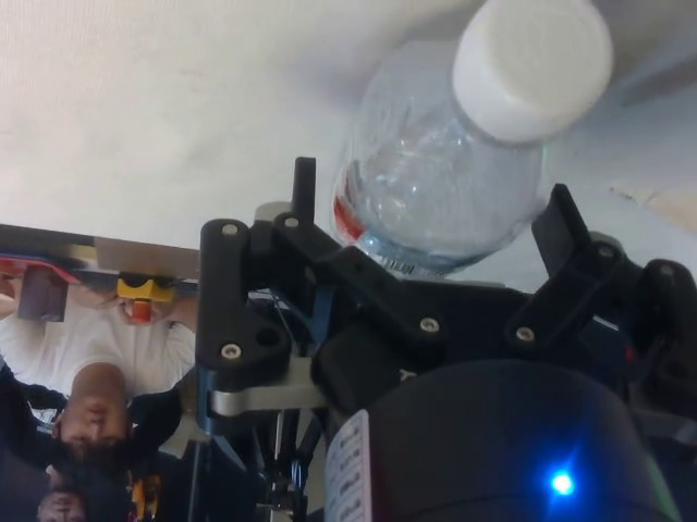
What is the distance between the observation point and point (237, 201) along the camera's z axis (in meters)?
0.439

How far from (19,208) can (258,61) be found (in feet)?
1.183

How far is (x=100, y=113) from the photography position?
29.8 cm

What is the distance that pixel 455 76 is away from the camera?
0.513ft

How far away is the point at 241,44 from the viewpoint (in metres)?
0.222

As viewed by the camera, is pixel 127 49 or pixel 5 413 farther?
pixel 5 413

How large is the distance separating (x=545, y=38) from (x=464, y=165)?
41 mm

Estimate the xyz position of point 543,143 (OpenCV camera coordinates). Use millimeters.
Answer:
(47, -32, 162)

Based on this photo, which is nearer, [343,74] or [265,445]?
[343,74]

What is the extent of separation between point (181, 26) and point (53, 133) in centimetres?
14.6

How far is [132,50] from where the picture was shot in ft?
0.769

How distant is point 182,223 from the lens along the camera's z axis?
1.728 feet

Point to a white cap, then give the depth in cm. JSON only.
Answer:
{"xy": [532, 65], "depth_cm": 14.1}

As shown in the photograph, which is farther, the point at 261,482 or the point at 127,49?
the point at 261,482

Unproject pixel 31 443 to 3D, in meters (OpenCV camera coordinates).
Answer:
(-0.999, 0.534, 2.092)

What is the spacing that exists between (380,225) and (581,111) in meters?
0.076

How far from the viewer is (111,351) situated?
6.005ft

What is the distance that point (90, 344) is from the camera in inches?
71.11
